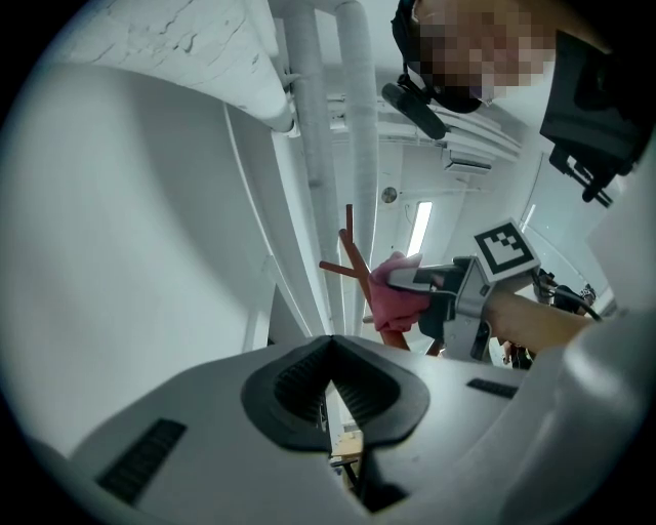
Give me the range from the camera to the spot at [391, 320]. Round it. 19 cm
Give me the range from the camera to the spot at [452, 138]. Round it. 97 cm
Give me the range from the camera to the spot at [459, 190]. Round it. 182 cm
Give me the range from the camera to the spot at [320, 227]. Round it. 71 cm
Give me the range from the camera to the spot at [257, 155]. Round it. 53 cm
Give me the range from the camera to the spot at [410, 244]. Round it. 194 cm
